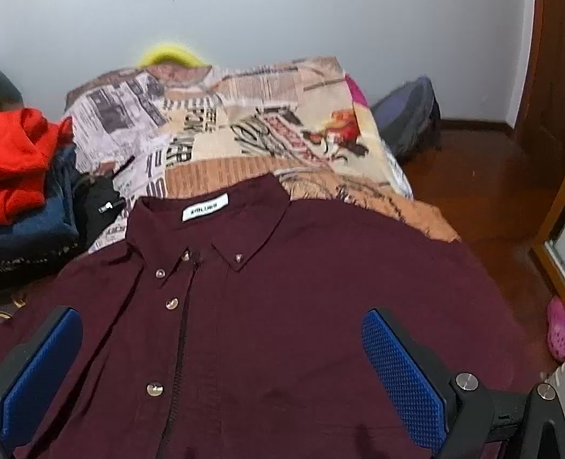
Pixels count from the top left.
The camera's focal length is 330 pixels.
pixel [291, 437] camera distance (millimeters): 179
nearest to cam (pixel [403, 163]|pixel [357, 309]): pixel [357, 309]
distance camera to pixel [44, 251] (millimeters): 359
